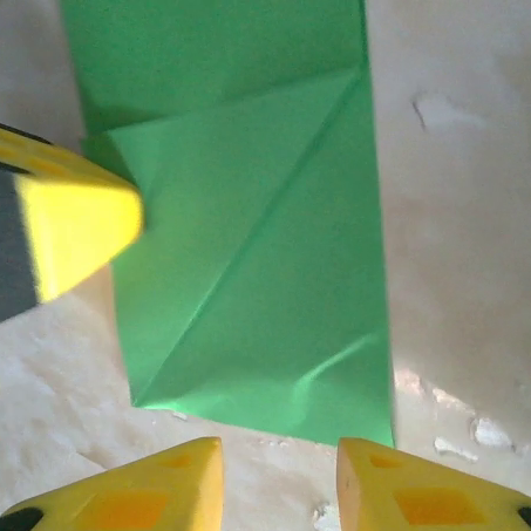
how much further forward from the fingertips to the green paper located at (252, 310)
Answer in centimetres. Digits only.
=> 4.9
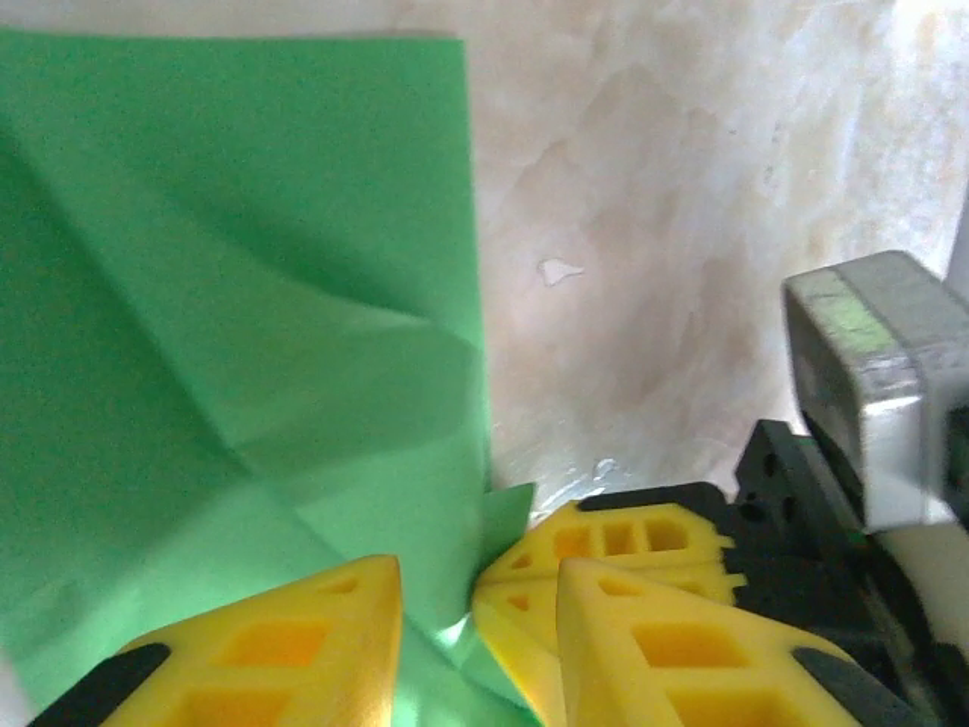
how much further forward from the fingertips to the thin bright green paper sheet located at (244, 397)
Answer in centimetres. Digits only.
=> 2.1
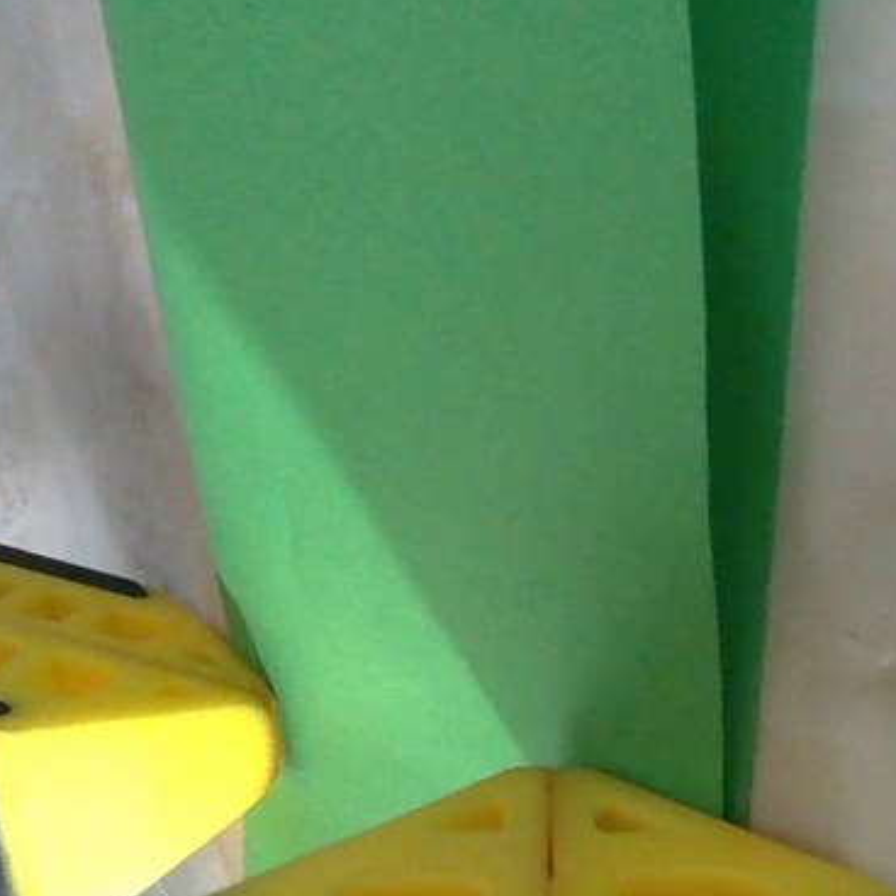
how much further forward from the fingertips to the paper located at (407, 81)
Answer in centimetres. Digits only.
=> 2.4
